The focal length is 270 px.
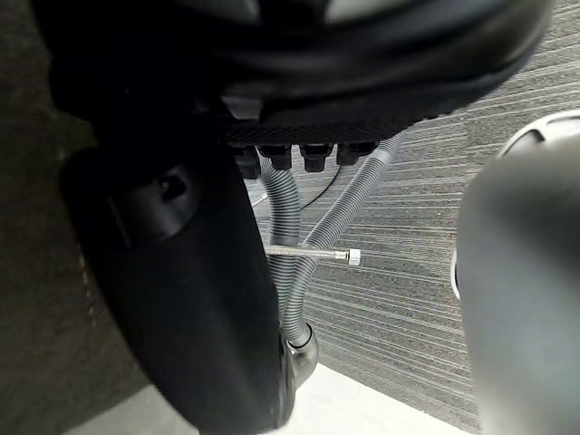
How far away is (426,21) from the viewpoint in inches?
1.70

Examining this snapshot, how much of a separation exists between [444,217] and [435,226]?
0.028 m

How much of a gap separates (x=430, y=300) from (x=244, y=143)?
70.3 cm

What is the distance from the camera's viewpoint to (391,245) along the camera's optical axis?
691 mm

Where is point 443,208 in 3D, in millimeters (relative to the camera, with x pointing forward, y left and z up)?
(599, -323, 24)

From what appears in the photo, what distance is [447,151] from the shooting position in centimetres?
57.5

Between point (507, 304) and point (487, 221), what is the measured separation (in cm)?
3.9

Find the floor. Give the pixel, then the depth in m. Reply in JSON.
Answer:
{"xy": [390, 300], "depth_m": 0.721}

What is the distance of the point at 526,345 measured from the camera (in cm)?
10.6

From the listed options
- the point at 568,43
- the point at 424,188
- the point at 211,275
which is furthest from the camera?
the point at 424,188

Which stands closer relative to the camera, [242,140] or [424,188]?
[242,140]

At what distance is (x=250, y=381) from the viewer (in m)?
0.065

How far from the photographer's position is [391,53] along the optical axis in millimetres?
46

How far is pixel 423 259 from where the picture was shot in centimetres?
64.8

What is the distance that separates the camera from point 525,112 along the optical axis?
483 mm

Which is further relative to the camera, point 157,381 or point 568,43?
point 568,43

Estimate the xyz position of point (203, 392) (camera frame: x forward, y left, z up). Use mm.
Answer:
(62, 21, -39)
